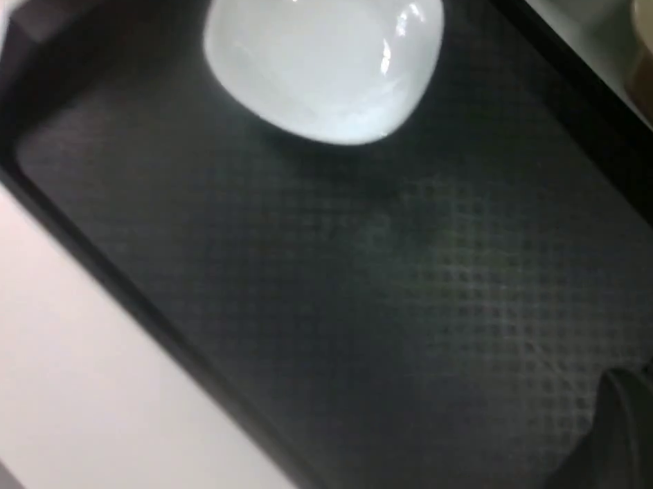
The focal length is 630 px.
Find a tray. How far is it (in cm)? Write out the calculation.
Position in the image: (399, 289)
Opposite edges: (193, 375), (548, 28)
Size in the image = √((548 − 193)² + (375 − 28)²) = 496 px
True size ≈ 30.1 cm
Depth = focal length × true size ÷ size in the image = 630 × 30.1 ÷ 496 = 38.2 cm
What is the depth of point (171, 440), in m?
0.346
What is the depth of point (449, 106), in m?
0.398
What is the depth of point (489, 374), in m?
0.371
